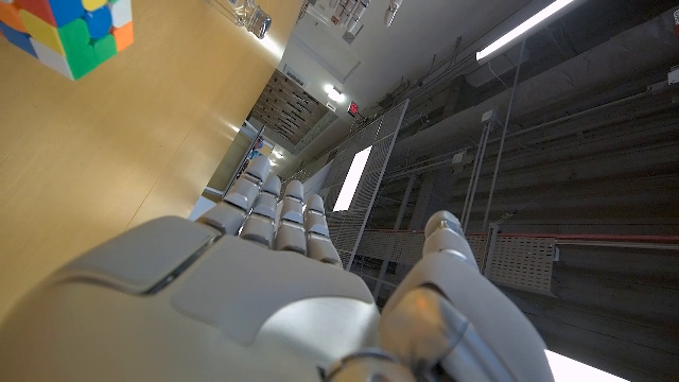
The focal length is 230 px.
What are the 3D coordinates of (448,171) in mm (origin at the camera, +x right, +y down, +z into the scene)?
(1897, -391, 3972)

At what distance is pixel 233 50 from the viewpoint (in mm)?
600

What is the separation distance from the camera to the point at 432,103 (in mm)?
4913

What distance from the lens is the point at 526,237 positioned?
1.584 metres

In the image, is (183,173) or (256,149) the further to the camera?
(256,149)

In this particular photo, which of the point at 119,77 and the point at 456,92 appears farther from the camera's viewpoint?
the point at 456,92

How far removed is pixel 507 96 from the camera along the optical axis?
255.2 centimetres

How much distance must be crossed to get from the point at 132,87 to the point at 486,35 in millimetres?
4776

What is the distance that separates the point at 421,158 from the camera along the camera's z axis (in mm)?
4072

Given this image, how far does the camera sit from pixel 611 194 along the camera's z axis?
2.254 m

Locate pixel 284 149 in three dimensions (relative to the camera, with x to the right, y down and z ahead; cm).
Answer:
(-183.2, -157.2, 844.3)

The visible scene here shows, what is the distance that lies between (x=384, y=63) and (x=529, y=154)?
2995mm

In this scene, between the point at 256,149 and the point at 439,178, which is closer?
the point at 439,178

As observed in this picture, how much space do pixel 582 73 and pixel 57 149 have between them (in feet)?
10.149

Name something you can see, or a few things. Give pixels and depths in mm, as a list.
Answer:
- cube [65, 30]: 128 mm

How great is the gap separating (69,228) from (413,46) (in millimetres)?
5004

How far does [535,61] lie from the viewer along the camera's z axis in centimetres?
346.0

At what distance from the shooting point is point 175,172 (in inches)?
24.93
